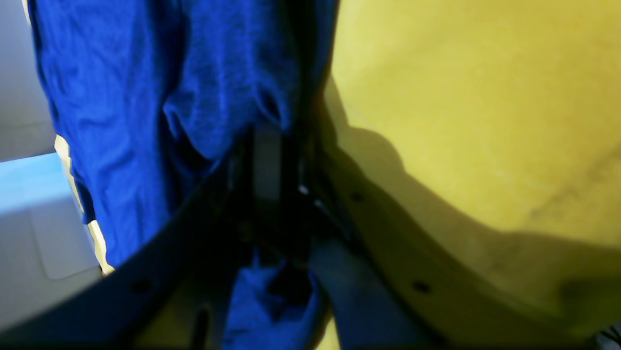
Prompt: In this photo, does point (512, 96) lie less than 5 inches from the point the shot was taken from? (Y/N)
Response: Y

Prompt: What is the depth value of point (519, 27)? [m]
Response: ~0.076 meters

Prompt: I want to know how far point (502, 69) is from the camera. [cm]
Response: ~8.1 centimeters

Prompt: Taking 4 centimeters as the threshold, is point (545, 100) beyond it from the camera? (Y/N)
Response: Y

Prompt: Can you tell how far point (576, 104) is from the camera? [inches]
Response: ~3.0 inches

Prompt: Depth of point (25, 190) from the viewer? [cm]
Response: ~71.9 centimeters

